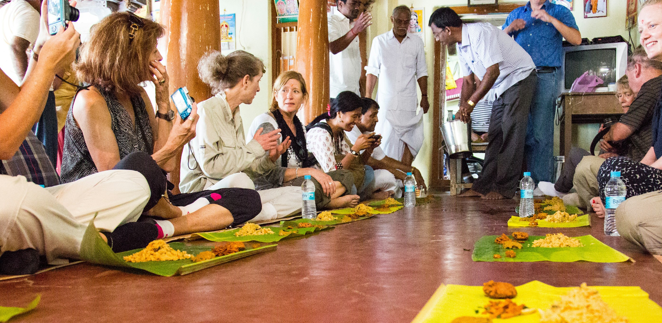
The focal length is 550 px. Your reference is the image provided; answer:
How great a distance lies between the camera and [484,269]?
5.64 ft

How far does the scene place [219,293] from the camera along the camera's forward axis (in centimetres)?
150

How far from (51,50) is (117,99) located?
680 millimetres

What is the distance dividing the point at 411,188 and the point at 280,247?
237cm

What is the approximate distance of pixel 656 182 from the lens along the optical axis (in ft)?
7.31

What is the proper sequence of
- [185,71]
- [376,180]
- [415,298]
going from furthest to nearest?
[376,180] > [185,71] > [415,298]

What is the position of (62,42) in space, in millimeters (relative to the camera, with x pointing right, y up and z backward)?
(-890, 396, -1875)

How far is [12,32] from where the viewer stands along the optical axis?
11.7 ft

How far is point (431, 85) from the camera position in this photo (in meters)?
7.24

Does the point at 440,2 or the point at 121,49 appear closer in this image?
the point at 121,49

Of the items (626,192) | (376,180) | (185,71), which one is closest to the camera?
(626,192)

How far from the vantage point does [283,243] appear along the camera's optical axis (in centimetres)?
239

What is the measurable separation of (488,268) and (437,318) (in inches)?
25.8

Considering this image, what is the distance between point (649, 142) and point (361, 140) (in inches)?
80.2

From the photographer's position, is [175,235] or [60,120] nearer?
[175,235]

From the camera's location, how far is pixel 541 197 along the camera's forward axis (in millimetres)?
4775

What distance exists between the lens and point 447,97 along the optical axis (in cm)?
727

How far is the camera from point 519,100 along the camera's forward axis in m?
4.74

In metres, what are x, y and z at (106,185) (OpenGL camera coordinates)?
(-0.83, -0.09, -2.09)

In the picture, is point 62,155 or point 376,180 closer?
point 62,155

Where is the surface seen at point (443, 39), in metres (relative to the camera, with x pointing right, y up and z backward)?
(1.03, 1.12, -4.93)

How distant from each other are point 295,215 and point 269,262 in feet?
5.07

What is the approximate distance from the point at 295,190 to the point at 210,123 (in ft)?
2.16
